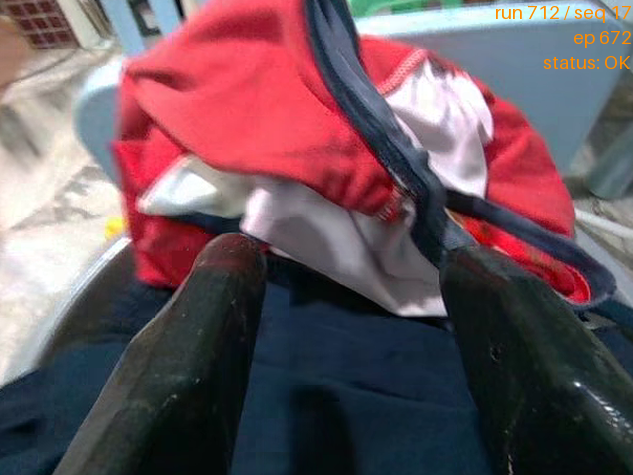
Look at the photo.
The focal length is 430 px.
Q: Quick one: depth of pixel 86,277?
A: 247 millimeters.
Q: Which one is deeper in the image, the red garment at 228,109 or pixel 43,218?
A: Pixel 43,218.
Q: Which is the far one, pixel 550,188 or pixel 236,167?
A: Pixel 550,188.
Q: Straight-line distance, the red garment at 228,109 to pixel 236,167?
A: 25 millimeters.
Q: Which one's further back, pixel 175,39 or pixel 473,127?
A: Pixel 473,127.
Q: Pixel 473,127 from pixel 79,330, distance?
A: 240 millimeters.
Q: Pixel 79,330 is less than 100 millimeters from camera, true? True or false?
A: False.
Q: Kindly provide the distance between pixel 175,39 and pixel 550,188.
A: 205 millimeters.
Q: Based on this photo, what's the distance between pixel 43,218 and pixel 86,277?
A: 906 millimeters.
